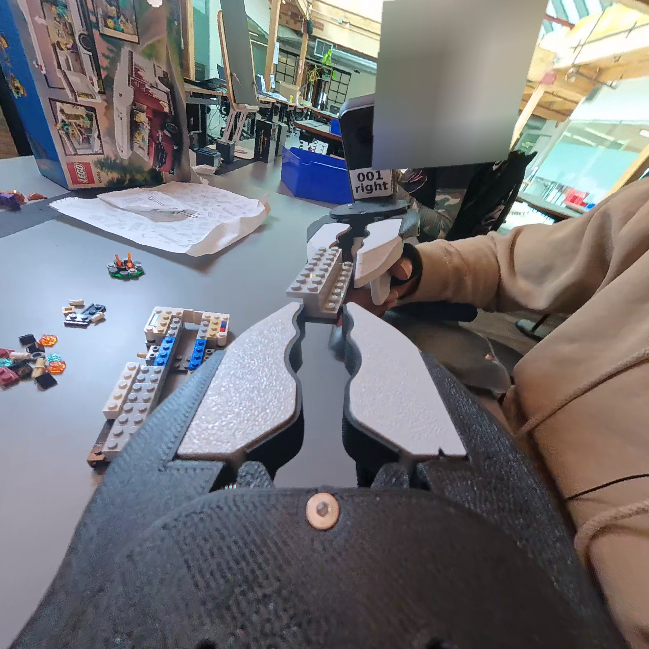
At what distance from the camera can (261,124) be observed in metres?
1.025

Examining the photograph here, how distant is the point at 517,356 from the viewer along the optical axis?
0.502 metres

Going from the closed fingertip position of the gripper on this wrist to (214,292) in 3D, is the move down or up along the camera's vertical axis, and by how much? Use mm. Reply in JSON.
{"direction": "up", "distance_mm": 28}

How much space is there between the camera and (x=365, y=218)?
240 millimetres

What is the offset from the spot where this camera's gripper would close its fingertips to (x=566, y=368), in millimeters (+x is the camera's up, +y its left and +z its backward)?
(-50, -228, -112)

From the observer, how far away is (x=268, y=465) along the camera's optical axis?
7.1 cm

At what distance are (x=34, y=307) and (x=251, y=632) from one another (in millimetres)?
319

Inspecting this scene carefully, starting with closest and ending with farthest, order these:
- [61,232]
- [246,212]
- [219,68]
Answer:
[61,232] → [246,212] → [219,68]

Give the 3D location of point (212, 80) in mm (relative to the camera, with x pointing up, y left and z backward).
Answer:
(2667, 1224, -2982)

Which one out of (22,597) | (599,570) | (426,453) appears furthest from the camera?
(599,570)

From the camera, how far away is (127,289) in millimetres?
284

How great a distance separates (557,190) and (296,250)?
20.223 feet

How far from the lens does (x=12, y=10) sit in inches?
11.88

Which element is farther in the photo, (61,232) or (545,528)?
(61,232)

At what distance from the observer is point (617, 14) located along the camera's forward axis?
3.877m

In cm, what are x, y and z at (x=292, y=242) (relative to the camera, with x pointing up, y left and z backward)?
(14.5, 5.6, -48.0)

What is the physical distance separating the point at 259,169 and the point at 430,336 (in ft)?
3.149

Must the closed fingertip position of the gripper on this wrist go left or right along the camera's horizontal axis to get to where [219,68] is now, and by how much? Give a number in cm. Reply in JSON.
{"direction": "left", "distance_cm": 154.5}

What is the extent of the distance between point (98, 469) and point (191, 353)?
10.1 centimetres

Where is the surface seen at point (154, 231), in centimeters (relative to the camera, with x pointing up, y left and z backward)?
(12.6, 23.1, -36.9)

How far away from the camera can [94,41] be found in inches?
14.34

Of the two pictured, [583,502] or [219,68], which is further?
[219,68]

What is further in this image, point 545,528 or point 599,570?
point 599,570

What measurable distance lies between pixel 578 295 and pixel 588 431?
0.563ft

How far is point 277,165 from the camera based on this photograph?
112.7cm

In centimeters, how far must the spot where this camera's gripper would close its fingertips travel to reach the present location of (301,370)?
12.8

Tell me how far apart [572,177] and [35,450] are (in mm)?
6751
